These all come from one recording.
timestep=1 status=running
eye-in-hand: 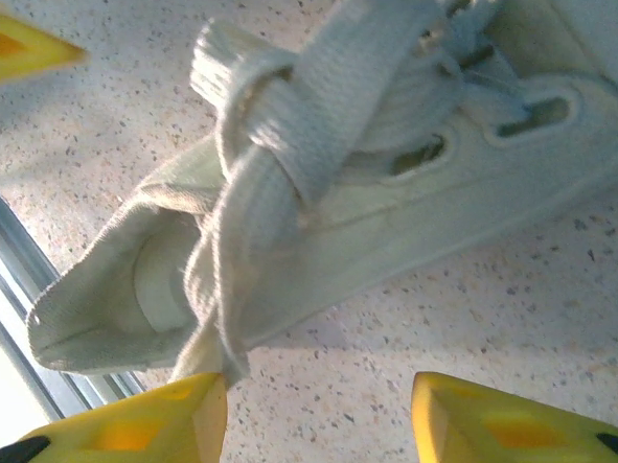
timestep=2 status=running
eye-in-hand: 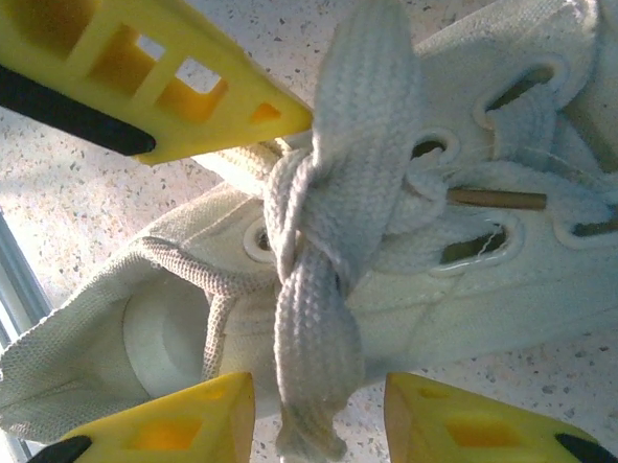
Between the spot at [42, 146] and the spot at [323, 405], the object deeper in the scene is the spot at [42, 146].
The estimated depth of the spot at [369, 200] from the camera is 0.077 m.
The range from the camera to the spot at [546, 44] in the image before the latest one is 0.106 m.
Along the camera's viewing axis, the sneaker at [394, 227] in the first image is 0.116 m out.
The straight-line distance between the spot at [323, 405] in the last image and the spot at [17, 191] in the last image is 0.261 m.
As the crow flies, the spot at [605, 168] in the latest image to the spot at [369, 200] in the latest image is 0.059 m.
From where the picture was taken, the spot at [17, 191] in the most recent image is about 0.252 m away.
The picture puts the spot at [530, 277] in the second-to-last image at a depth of 0.157 m.
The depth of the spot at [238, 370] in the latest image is 0.095 m.
